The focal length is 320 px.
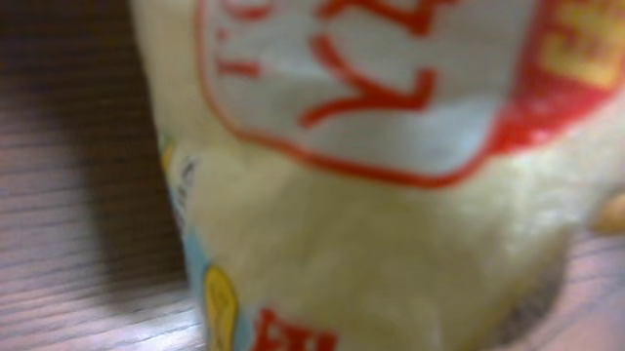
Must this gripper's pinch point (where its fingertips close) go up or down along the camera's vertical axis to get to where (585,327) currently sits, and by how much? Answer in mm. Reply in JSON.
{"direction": "down", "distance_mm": 45}

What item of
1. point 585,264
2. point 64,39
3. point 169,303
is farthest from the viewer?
point 585,264

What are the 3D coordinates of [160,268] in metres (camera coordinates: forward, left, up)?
(0.096, 0.045, -0.029)

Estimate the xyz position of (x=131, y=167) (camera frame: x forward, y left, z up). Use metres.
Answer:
(0.088, 0.050, 0.002)

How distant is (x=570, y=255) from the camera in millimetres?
149

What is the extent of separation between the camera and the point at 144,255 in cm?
9.4

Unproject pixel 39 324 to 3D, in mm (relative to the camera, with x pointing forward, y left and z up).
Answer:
(87, 75, -42)

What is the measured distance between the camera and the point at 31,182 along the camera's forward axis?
0.080m

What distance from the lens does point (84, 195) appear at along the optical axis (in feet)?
0.281

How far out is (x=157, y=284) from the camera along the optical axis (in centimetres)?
9.7

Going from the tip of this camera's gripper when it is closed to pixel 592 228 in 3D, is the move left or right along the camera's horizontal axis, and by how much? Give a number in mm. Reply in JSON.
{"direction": "right", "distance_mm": 133}

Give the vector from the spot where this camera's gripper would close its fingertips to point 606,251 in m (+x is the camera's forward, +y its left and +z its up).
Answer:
(0.060, -0.147, -0.003)

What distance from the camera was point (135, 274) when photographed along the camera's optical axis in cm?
9.4

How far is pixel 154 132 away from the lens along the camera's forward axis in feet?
0.287

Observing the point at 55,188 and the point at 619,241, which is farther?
the point at 619,241

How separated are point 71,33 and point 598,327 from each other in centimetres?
25.8

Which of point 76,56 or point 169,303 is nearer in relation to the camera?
point 76,56

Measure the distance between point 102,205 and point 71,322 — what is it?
36 millimetres

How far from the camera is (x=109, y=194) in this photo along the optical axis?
0.088 metres

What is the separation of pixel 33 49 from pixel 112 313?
0.075m

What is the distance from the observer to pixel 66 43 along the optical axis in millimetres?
78

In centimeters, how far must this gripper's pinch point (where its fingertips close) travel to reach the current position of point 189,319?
4.1

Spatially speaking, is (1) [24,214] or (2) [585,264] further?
(2) [585,264]

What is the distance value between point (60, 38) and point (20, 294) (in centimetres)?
6.8

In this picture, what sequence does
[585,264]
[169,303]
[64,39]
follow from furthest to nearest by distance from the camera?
[585,264]
[169,303]
[64,39]

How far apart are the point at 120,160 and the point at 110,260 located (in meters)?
0.030
